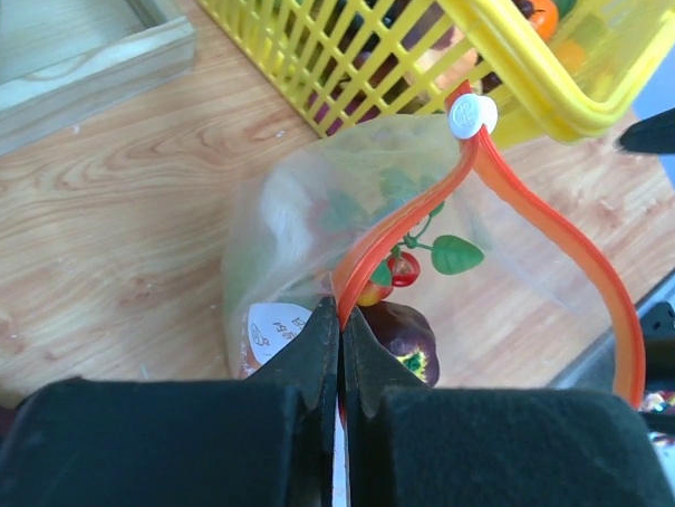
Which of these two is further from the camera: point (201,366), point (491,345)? point (491,345)
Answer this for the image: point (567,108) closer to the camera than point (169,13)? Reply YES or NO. YES
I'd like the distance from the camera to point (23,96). 28.5 cm
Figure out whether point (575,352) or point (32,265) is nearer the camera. point (32,265)
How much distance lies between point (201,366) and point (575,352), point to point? 40.8 cm
